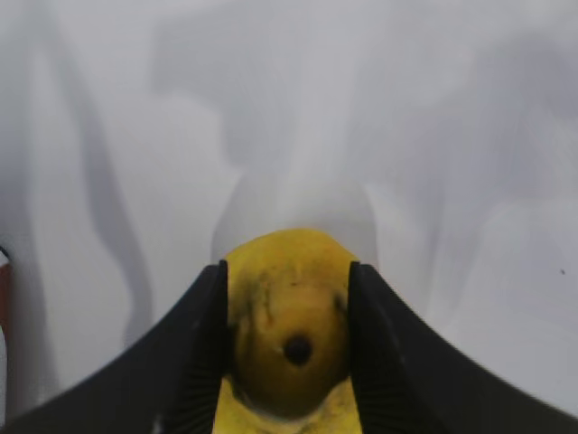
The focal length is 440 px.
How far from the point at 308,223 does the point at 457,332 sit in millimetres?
73

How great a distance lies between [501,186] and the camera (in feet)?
0.569

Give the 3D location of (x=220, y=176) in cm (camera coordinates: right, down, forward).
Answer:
(-3.0, -1.0, 19.1)

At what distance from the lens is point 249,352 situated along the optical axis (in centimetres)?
10.0

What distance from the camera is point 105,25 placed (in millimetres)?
201

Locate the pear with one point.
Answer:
(286, 316)

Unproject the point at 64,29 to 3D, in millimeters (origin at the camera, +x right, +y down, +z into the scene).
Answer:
(-104, -78, 205)

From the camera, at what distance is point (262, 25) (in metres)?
0.190

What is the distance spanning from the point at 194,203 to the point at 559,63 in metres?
0.156

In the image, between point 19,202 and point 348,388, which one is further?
point 19,202

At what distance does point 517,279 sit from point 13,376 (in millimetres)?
223

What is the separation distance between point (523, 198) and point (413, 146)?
46 mm

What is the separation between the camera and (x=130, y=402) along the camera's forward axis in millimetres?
63

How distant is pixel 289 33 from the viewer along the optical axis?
0.618 ft

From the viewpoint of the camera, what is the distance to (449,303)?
6.96 inches

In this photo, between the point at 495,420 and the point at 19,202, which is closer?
the point at 495,420

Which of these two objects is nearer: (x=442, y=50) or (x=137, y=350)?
(x=137, y=350)

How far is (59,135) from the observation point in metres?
0.203
